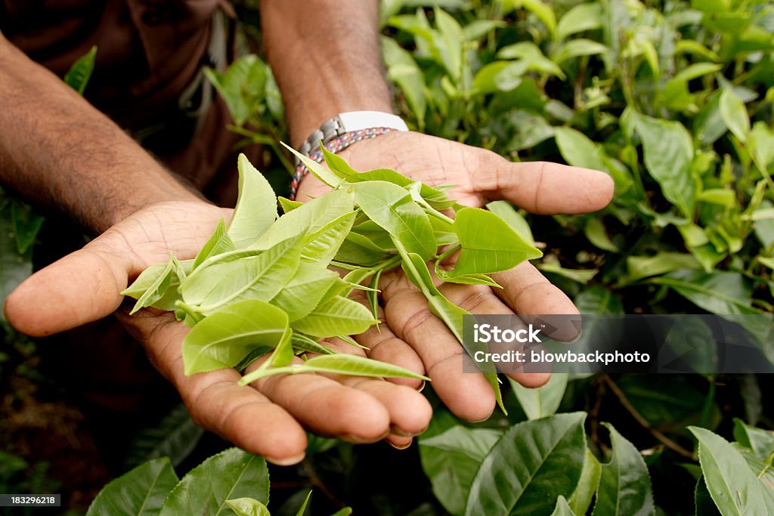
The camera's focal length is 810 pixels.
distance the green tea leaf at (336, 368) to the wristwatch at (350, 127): 20.8 centimeters
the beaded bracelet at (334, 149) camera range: 48.3 centimeters
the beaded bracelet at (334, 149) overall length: 6.7 centimeters
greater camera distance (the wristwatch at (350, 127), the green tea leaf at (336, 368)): the wristwatch
